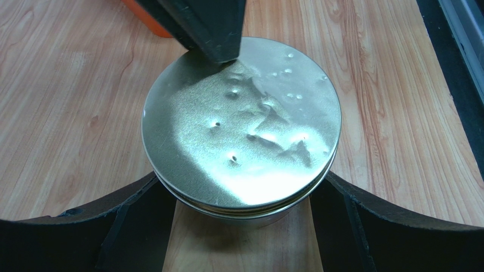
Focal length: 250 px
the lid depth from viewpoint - 9.6 cm
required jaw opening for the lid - 7.8 cm
